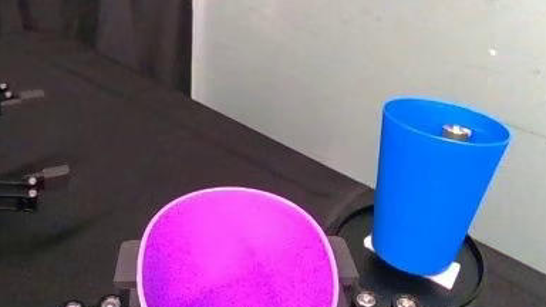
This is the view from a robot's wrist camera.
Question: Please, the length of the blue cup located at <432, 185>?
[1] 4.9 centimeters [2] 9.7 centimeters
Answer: 2

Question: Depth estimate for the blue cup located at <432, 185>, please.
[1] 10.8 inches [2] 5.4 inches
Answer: 1

